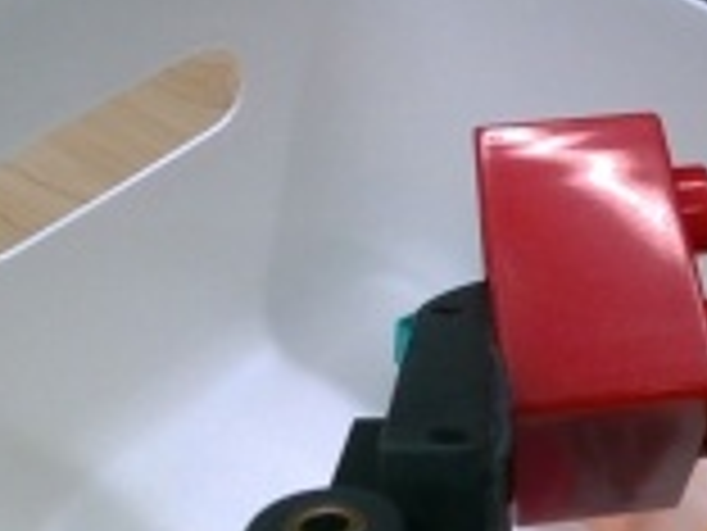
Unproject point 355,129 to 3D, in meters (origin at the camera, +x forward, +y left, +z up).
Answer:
(0.292, -0.002, 0.039)

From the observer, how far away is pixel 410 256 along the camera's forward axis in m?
0.325

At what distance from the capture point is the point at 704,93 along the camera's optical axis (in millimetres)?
208

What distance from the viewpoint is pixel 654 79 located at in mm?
217

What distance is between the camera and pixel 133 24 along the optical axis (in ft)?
0.783

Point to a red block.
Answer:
(591, 292)

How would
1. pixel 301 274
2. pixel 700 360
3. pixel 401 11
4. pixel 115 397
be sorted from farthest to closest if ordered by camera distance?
pixel 301 274 > pixel 115 397 > pixel 401 11 > pixel 700 360

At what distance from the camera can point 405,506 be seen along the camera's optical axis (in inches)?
2.86

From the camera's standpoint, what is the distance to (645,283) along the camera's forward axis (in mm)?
91

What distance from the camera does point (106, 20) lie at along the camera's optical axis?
0.233 meters

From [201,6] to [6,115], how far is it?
51 millimetres

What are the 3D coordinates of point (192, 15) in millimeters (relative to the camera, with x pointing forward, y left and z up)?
(247, 37, 59)

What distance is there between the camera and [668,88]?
0.215 meters

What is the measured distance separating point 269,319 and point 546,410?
0.788 ft

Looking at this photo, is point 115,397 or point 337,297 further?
point 337,297

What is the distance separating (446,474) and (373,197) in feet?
0.792

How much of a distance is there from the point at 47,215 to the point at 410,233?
140 mm

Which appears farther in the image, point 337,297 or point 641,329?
point 337,297
